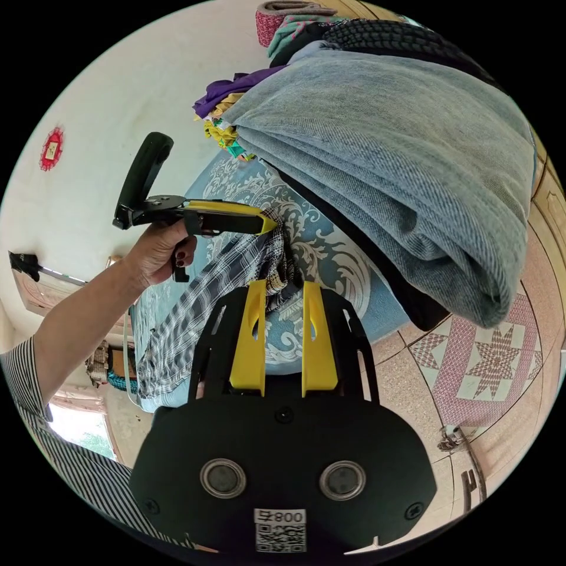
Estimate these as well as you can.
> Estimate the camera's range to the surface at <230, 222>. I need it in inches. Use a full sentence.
In camera coordinates, the surface at <230, 222> has a depth of 6.6 in.
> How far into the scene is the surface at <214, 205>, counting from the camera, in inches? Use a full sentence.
The distance between the lens and the surface at <214, 205> is 6.5 in.
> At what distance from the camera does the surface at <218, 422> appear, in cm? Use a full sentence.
The distance between the lens and the surface at <218, 422> is 4.1 cm.
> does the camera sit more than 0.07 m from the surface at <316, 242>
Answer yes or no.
yes
